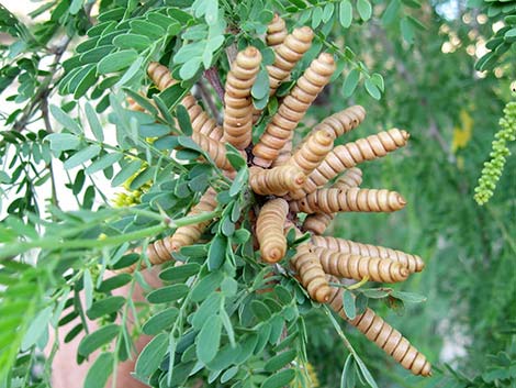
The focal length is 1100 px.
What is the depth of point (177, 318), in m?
0.35
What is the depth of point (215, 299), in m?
0.33
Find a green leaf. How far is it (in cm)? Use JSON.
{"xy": [209, 340], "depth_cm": 32.7}
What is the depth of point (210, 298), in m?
0.33
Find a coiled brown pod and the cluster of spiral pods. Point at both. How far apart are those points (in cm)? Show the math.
Coiled brown pod: pixel (349, 201), depth ≈ 36.9 cm
Cluster of spiral pods: pixel (301, 184), depth ≈ 34.5 cm
Gap across the image ≈ 1.8 cm
Depth gap = 36.9 - 34.5 = 2.4 cm
Total distance = sqrt(gap across the image^2 + depth gap^2) = sqrt(1.8^2 + 2.4^2) = 3.0 cm
